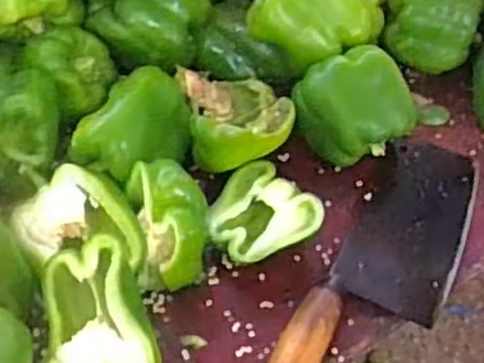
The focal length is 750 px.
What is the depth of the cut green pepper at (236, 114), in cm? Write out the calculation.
Edges: (190, 120), (295, 120)
Real size ≈ 9.0 cm
Size in the image = 295 - 190 = 105 px
Depth = focal length × real size / size in the image = 750 × 9.0 / 105 = 64.3 cm
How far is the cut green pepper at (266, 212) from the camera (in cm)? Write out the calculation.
Edges: (291, 180), (230, 261)
Real size ≈ 8.1 cm
Size in the image = √((291 - 230)² + (261 - 180)²) = 101 px
Depth = focal length × real size / size in the image = 750 × 8.1 / 101 = 60.1 cm
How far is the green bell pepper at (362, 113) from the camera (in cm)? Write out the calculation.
Edges: (299, 134), (405, 79)
Real size ≈ 10.1 cm
Size in the image = √((405 - 299)² + (134 - 79)²) = 119 px
Depth = focal length × real size / size in the image = 750 × 10.1 / 119 = 63.7 cm
